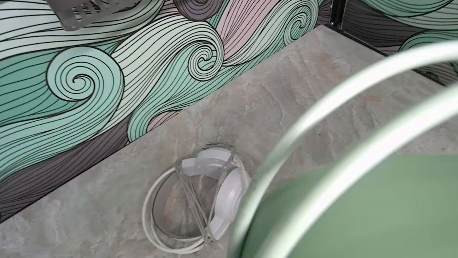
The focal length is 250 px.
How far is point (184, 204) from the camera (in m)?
0.541
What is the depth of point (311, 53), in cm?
75.3
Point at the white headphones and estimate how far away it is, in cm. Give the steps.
Pixel: (217, 162)
Endpoints: (150, 240), (241, 163)
Size in pixels = √((241 − 150)² + (240 − 163)²) = 119 px
Physical size ≈ 23.4 cm
Distance from the camera = focal length × physical size ÷ size in pixels = 250 × 23.4 ÷ 119 = 49.2 cm
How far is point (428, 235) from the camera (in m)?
0.059
